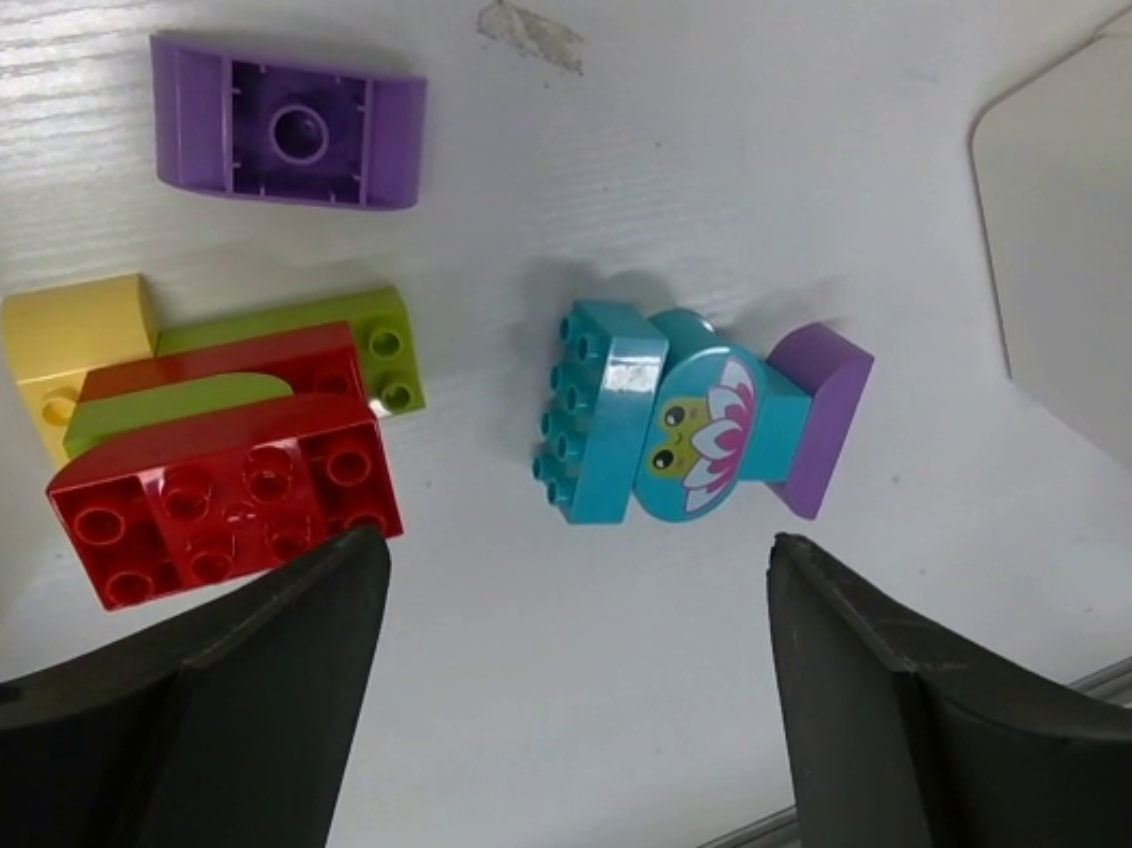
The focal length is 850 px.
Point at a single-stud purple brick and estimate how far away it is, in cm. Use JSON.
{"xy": [248, 125], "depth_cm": 19.2}
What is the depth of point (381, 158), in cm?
20.6
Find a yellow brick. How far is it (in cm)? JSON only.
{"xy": [63, 330], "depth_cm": 20.4}
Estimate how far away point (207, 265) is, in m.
0.221
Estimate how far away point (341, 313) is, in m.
0.228
